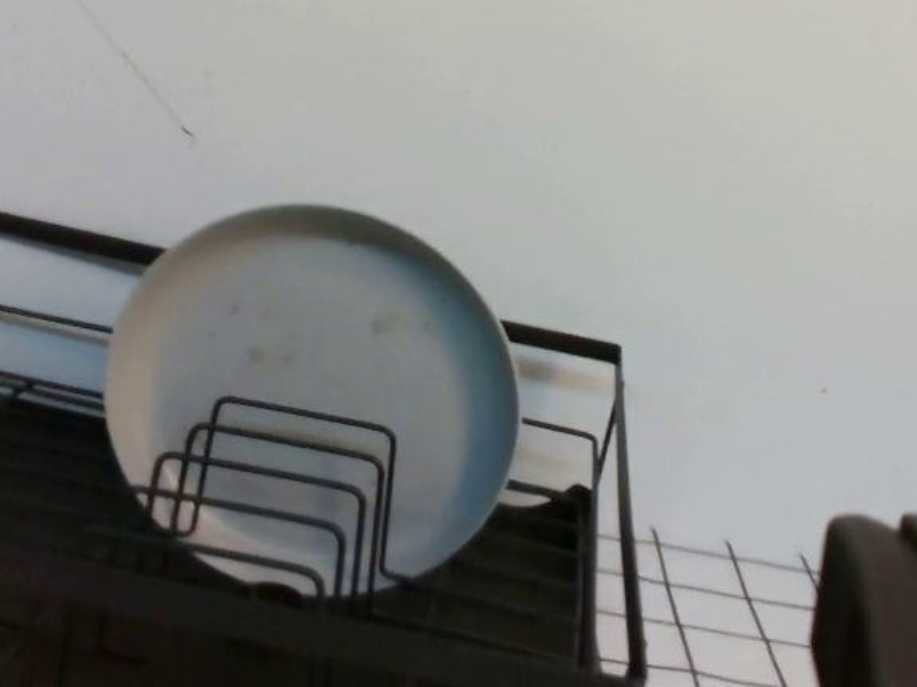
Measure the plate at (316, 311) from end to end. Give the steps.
True span ≈ 19.0 cm
Edges: (111, 360), (515, 438)
Span in the image = √((515 - 111)² + (438 - 360)²) = 411 px
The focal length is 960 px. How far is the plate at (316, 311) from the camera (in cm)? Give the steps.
Depth = focal length × true span / span in the image = 960 × 19.0 / 411 = 44.4 cm
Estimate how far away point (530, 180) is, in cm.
53.2
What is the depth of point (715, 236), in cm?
53.4
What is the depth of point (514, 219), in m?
0.537
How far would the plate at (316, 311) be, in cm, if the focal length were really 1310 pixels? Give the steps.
Depth = focal length × true span / span in the image = 1310 × 19.0 / 411 = 60.6 cm
